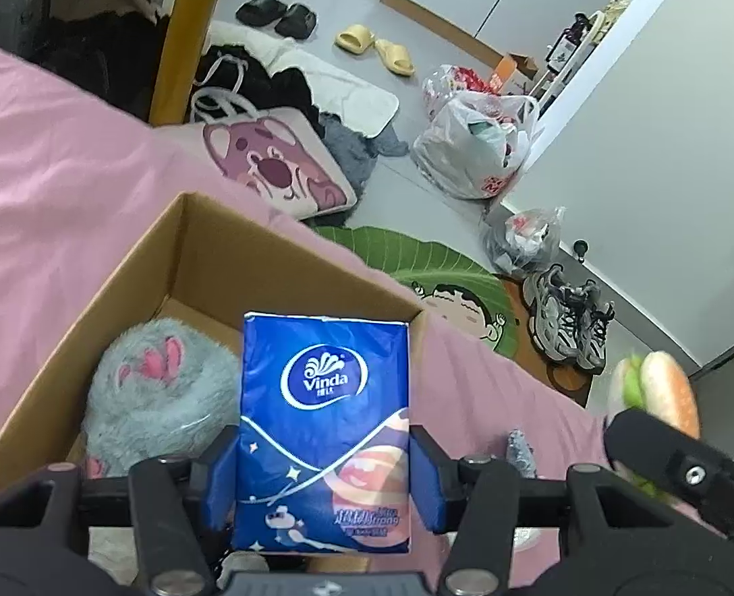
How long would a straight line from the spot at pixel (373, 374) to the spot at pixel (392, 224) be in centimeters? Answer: 106.5
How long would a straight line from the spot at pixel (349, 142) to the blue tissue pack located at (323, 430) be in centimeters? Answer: 122.6
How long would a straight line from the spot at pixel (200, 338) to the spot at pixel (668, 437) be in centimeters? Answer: 21.4
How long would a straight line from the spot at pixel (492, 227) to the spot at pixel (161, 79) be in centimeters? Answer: 88.0
